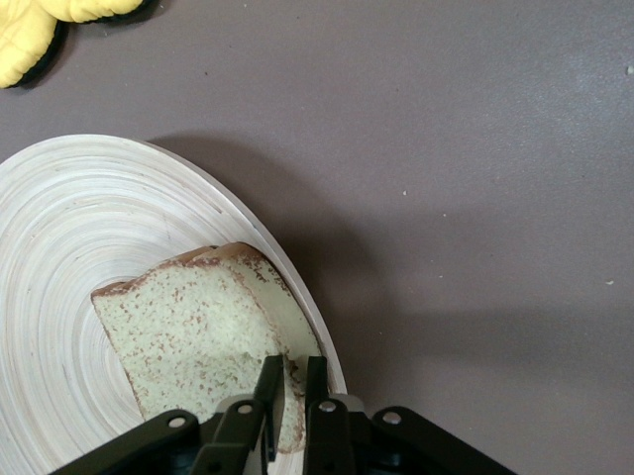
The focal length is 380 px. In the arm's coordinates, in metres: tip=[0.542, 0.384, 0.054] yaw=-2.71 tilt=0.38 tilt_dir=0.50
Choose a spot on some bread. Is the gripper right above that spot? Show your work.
Bread: pixel (189, 337)
Spot straight below the gripper: (333, 334)
Gap right in the image ≈ -0.045 m
Gap up in the image ≈ 0.015 m
Image right, in the arm's axes = (cos(yaw), sin(yaw)) = (cos(-2.71), sin(-2.71)) = (-0.908, -0.418)
Image up, in the arm's axes = (-sin(yaw), cos(yaw)) = (0.418, -0.908)
Move = gap right · image right + gap up · image up = -0.045 · (-0.908, -0.418) + 0.015 · (0.418, -0.908) = (0.047, 0.005) m
Goal = tip + move = (0.542, 0.384) + (0.047, 0.005) = (0.589, 0.389) m
Length of the move = √(0.047² + 0.005²) = 0.047 m
Lined up (within 0.02 m)? 0.047 ≥ 0.02, so no
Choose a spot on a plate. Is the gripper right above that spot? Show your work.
Plate: pixel (70, 248)
Spot straight below the gripper: (333, 334)
Gap right in the image ≈ -0.163 m
Gap up in the image ≈ 0.044 m
Image right, in the arm's axes = (cos(yaw), sin(yaw)) = (cos(-2.71), sin(-2.71)) = (-0.908, -0.418)
Image up, in the arm's axes = (-sin(yaw), cos(yaw)) = (0.418, -0.908)
Move = gap right · image right + gap up · image up = -0.163 · (-0.908, -0.418) + 0.044 · (0.418, -0.908) = (0.166, 0.028) m
Goal = tip + move = (0.542, 0.384) + (0.166, 0.028) = (0.708, 0.412) m
Length of the move = √(0.166² + 0.028²) = 0.168 m
Lined up (within 0.02 m)? 0.168 ≥ 0.02, so no
